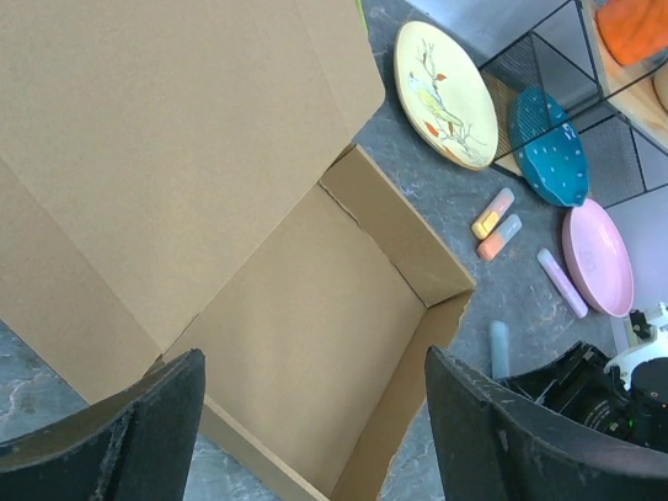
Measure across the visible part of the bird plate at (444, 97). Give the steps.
Physical span ≈ 20.0 cm
Opposite edges: (407, 23), (479, 167)
Span in pixels = sqrt((479 - 407)^2 + (167 - 23)^2) = 161 px
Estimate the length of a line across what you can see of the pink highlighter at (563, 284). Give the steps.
Physical span ≈ 11.8 cm
Opposite edges: (540, 250), (584, 315)
Span in pixels = sqrt((584 - 540)^2 + (315 - 250)^2) = 78 px
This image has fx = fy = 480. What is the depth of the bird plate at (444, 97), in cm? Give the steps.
Depth = focal length * physical span / span in pixels = 480 * 20.0 / 161 = 59.6 cm
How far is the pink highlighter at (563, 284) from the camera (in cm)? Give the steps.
Depth = focal length * physical span / span in pixels = 480 * 11.8 / 78 = 72.6 cm
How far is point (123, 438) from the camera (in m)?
0.088
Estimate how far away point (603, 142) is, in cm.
83.8
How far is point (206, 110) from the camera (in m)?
0.299
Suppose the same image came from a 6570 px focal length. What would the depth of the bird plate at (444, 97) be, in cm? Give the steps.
Depth = focal length * physical span / span in pixels = 6570 * 20.0 / 161 = 816.1 cm
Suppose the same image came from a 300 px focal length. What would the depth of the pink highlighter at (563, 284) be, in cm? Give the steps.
Depth = focal length * physical span / span in pixels = 300 * 11.8 / 78 = 45.4 cm
